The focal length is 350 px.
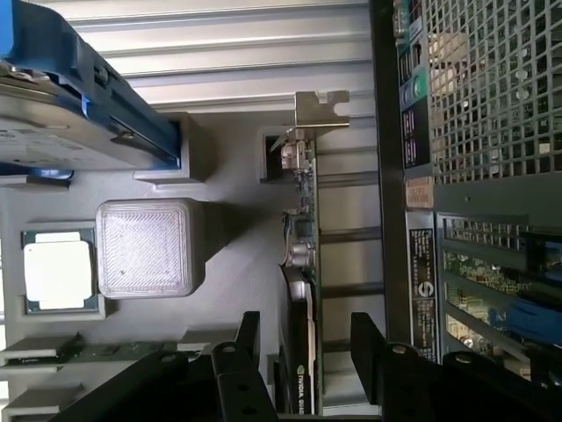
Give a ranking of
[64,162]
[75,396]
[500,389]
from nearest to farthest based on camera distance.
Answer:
1. [500,389]
2. [64,162]
3. [75,396]

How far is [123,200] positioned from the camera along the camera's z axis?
0.100 meters

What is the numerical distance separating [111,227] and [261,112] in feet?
0.528

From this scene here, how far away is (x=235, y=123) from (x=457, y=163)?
140 millimetres

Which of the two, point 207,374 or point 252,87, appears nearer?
point 207,374

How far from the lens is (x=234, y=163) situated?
23.4 centimetres

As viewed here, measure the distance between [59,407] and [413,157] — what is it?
26.9 centimetres

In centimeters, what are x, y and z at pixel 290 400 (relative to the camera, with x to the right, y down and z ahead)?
(0.5, 9.3, 17.2)

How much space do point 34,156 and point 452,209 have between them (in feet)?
0.713

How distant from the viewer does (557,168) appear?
0.348 ft

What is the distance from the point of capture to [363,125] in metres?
0.239

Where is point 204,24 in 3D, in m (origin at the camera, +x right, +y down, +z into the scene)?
(-0.053, -0.133, 0.239)

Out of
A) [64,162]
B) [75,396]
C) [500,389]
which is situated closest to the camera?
[500,389]

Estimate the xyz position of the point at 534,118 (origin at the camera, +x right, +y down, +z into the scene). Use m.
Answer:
(0.084, -0.032, 0.113)

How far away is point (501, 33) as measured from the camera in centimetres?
12.7

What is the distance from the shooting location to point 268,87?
24.0 cm

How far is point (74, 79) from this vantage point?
9.3 cm

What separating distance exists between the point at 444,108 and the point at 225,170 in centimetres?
13.6

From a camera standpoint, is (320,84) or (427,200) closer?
(427,200)

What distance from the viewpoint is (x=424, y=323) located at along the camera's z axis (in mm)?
230

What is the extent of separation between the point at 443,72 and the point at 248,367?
0.163 m

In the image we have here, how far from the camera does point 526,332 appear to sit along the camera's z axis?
11.3 cm
